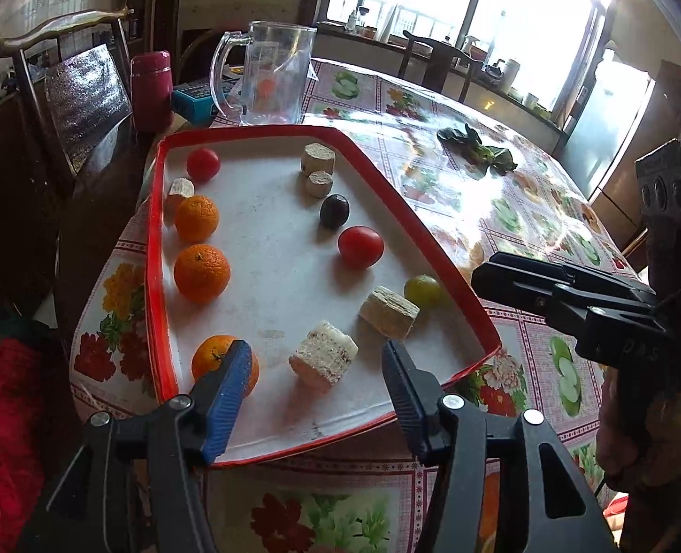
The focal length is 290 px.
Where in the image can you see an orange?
(218,357)

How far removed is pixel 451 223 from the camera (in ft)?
0.992

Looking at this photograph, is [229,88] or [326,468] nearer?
[326,468]

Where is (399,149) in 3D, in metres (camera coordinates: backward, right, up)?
(-0.389, 0.089, 0.184)

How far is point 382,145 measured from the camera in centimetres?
38.5

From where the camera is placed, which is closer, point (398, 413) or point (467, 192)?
point (398, 413)

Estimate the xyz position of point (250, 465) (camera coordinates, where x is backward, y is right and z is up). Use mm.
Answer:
(-122, -45, -99)

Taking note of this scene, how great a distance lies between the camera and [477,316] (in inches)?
7.60

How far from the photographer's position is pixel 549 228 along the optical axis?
393 millimetres

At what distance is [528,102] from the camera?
4.255ft

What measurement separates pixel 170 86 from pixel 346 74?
319 millimetres

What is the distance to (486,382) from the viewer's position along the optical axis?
0.188m

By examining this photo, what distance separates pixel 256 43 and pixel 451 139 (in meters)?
0.364

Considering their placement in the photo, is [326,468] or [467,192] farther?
[467,192]

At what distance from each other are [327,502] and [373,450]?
40 millimetres

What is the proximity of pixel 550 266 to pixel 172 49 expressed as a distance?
195.6 cm

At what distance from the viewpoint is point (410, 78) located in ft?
4.198

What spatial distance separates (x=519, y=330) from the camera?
0.229 m
